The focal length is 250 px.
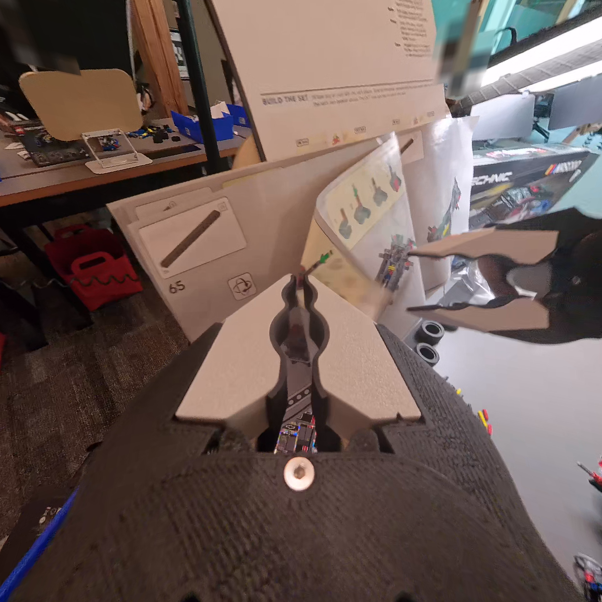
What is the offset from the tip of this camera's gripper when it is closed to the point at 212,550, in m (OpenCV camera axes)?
(-0.014, 0.055, -0.112)

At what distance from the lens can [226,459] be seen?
0.053 meters

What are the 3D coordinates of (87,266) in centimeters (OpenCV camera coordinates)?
(-114.1, -18.3, 134.9)

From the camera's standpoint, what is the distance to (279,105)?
18.5 cm

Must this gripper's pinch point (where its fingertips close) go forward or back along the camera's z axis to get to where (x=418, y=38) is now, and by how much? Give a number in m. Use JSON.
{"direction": "forward", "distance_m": 0.121}

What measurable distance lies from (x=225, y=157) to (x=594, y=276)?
55.71 inches

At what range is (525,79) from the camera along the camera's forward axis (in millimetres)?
335

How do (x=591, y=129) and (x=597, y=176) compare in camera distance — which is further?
(x=597, y=176)

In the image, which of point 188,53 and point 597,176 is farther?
point 597,176

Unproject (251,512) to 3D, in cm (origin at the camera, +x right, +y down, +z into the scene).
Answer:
(-0.9, 3.8, 4.5)

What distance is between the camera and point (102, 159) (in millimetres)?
1080

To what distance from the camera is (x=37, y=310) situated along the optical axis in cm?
143.4

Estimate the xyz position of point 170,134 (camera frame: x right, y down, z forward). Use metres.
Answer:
(-0.724, -0.918, 1.396)

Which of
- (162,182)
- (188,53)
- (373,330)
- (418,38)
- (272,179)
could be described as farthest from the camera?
(162,182)

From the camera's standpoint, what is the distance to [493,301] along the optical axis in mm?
218

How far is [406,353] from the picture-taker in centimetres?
8.5

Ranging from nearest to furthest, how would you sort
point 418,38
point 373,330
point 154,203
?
1. point 373,330
2. point 154,203
3. point 418,38

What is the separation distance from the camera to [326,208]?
17.5 cm

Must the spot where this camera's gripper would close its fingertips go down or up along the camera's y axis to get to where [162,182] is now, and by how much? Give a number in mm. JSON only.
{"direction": "up", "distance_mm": 578}

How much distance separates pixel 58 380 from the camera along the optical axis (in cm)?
116.9

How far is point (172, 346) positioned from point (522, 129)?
1.503 m

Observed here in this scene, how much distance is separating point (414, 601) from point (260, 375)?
54 millimetres

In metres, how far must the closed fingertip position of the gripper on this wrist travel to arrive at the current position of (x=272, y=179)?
0.075

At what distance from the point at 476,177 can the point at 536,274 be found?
325 millimetres

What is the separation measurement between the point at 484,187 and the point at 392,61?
0.332 m

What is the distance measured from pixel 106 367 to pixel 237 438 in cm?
152.1

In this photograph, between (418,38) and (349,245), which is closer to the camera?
(349,245)
